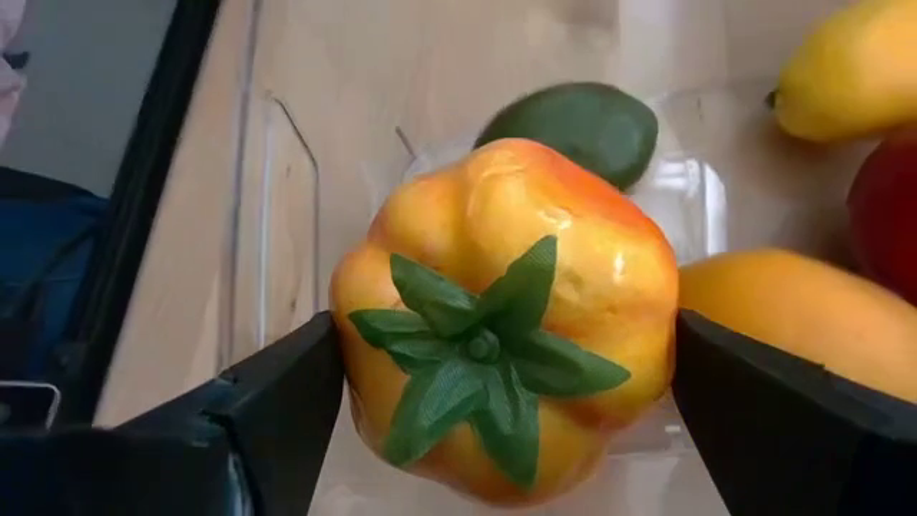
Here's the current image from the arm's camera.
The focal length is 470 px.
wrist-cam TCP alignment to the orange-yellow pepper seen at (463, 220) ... left: 1 cm and up: 3 cm
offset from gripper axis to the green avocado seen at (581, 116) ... right: 3 cm and up: 5 cm
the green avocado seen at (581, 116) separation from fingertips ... 9 cm
